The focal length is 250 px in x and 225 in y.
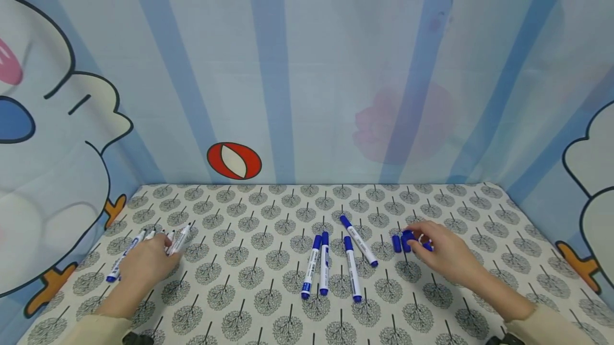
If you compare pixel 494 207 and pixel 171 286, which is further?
pixel 494 207

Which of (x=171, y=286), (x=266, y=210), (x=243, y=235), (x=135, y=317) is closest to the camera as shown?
(x=135, y=317)

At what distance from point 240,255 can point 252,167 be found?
246 millimetres

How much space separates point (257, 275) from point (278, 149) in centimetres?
31.6

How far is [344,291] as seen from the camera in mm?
462

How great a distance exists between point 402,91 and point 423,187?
316 mm

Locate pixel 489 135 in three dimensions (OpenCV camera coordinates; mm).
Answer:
(428, -97, 583)

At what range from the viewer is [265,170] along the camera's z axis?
0.667m

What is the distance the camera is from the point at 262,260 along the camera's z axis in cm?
51.3

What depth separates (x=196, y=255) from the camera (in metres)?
0.523

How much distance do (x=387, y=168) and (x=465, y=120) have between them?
0.211 meters

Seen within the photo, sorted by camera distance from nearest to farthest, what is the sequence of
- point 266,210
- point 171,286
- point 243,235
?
point 171,286 < point 243,235 < point 266,210

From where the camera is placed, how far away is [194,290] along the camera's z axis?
0.465 m

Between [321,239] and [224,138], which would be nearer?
[321,239]

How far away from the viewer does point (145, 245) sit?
417 mm

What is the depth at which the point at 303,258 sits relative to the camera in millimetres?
517

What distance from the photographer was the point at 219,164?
659 mm

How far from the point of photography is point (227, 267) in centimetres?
50.0

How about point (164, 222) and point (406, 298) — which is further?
point (164, 222)

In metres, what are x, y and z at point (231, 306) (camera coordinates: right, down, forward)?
(-0.136, 0.265, 0.444)

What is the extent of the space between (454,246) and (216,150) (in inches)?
21.72

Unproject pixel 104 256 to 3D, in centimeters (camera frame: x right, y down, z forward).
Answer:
(-42.5, 19.3, 51.8)

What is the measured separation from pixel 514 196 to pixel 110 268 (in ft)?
3.141
